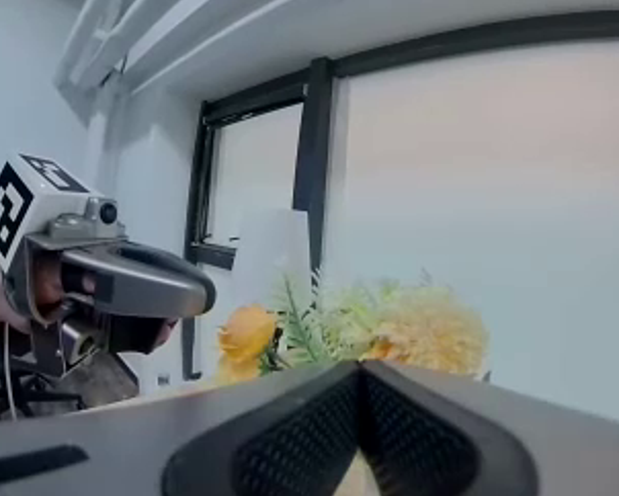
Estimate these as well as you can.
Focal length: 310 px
### Tell me the distance from the camera to point x=378, y=64.
~39.4 inches

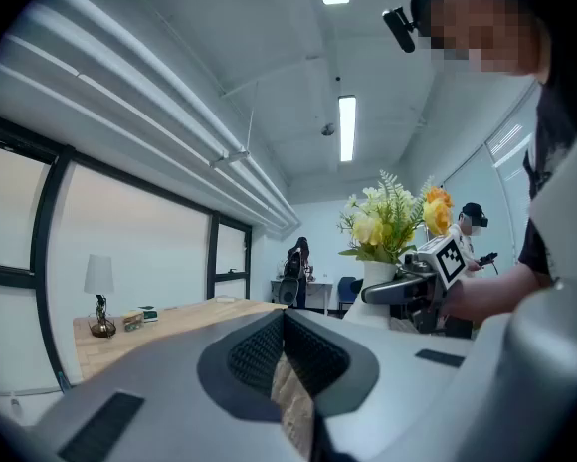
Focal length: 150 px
### Tell me the distance from the camera to point x=281, y=196.
~76.7 inches

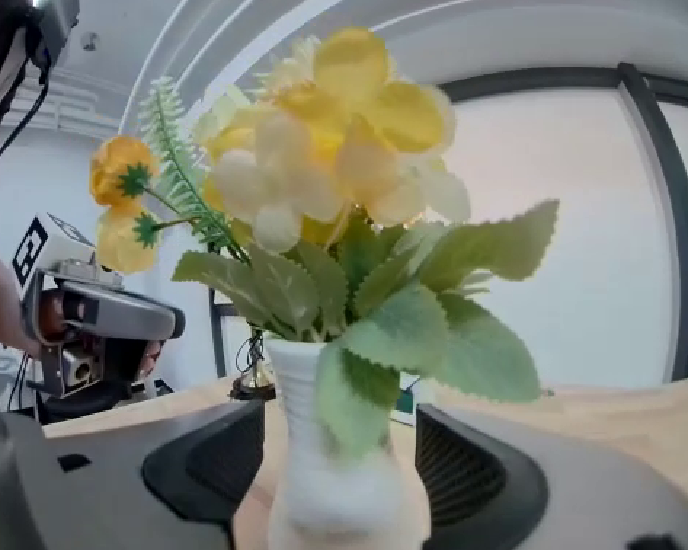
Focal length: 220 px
### Tell me the distance from the camera to point x=492, y=143.
~26.8 inches

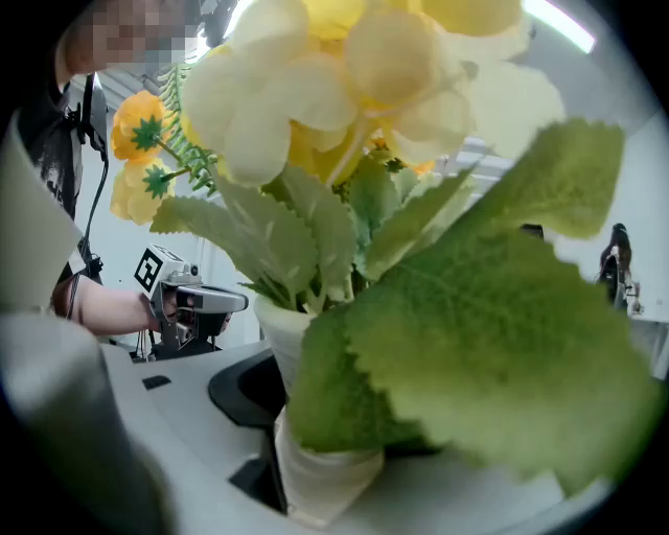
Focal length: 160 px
### Tell me the distance from the camera to point x=236, y=329.
~67.1 inches

